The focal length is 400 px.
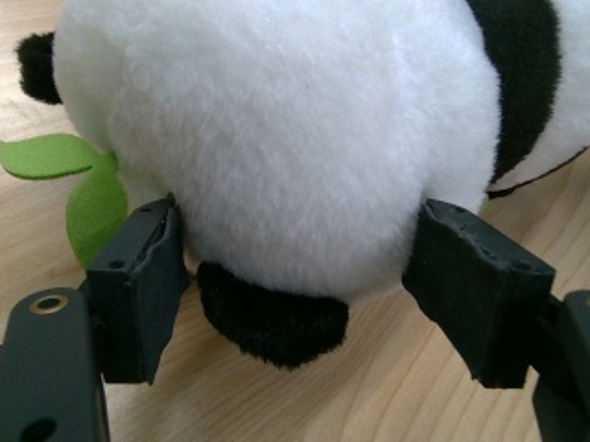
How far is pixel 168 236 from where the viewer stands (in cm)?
8.2

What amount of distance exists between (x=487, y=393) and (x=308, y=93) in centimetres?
13.4

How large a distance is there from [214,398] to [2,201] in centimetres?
11.0

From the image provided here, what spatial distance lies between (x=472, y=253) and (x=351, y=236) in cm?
2.8

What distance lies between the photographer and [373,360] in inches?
5.96

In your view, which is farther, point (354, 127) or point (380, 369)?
point (380, 369)

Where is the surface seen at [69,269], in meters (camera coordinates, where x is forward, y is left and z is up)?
(0.136, 0.081, -0.018)

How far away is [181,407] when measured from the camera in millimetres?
120

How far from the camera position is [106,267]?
0.065m

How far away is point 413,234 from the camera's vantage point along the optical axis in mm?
95

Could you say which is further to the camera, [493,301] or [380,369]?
[380,369]

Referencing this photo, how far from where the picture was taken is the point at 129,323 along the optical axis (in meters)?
0.067

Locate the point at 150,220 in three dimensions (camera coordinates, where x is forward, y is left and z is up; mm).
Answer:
(83, 31, 0)

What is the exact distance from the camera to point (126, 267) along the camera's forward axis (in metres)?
0.066

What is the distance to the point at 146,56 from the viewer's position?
9.1 cm

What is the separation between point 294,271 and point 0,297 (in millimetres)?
104

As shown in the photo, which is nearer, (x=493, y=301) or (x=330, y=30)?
(x=493, y=301)
